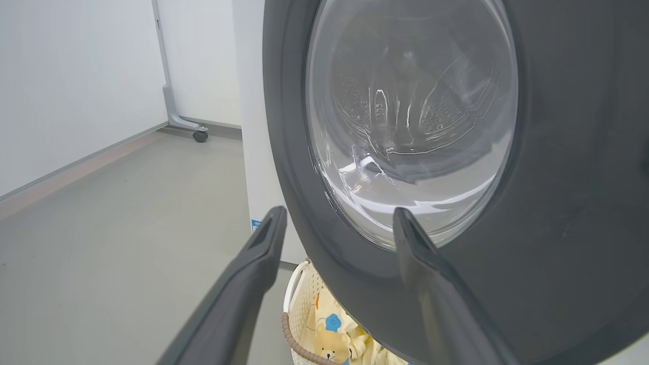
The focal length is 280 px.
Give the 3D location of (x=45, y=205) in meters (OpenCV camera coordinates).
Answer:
(-0.843, 0.068, 0.848)

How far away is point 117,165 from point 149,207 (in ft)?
1.132

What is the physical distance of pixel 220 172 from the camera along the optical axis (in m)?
1.072

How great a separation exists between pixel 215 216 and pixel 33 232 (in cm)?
46.6

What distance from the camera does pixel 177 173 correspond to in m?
1.050

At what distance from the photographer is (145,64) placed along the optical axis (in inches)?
43.93

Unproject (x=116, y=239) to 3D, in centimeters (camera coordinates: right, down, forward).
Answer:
(-55.1, 15.2, 75.5)

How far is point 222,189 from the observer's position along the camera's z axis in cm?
97.2

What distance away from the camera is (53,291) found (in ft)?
2.001

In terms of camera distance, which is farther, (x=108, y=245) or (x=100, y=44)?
(x=100, y=44)

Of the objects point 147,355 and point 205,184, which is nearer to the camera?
point 147,355

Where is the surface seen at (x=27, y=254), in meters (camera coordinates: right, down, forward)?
(-0.729, 0.177, 0.683)

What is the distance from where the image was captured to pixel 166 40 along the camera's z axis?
1.148 m

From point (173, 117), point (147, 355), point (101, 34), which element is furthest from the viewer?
point (173, 117)

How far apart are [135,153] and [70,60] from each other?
40.8 centimetres

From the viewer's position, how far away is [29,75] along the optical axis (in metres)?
0.763

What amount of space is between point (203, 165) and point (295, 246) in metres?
0.658

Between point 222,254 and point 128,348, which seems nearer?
point 128,348

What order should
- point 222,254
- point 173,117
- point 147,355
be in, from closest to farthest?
1. point 147,355
2. point 222,254
3. point 173,117

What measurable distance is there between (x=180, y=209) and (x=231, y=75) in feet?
1.951

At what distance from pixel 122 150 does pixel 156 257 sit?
0.696 m

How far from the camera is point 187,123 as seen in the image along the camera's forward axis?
1.316 m

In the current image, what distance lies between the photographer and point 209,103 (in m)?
1.256
